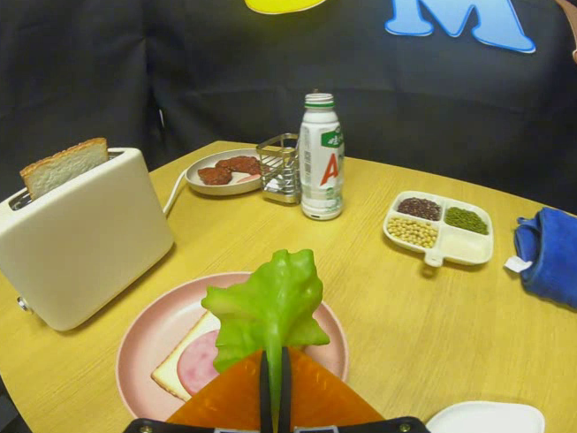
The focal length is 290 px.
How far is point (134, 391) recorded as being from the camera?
0.18 m

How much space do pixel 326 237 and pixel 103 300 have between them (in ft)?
1.04

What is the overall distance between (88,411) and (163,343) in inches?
4.98

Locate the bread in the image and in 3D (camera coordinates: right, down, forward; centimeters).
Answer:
[169,374], at (-9.9, 14.9, 19.2)

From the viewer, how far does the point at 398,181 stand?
552mm

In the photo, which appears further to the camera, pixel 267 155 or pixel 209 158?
pixel 209 158

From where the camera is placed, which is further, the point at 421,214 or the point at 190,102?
the point at 190,102

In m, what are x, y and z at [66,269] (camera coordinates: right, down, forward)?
(-0.240, 0.061, 0.242)

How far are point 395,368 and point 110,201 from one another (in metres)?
0.35

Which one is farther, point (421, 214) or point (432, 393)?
point (421, 214)

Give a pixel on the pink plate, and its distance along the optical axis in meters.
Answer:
(142, 342), 0.233 meters

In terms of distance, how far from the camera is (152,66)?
3.035 feet

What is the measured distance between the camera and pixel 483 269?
1.018 ft

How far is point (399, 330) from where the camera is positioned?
253mm

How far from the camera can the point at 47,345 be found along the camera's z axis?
234 millimetres

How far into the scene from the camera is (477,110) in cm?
53.2

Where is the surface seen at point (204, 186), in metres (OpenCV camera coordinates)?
(-0.156, -0.065, 0.525)

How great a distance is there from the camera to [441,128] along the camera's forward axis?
605 mm

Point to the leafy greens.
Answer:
(269, 307)

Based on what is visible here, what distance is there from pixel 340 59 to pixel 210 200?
527mm
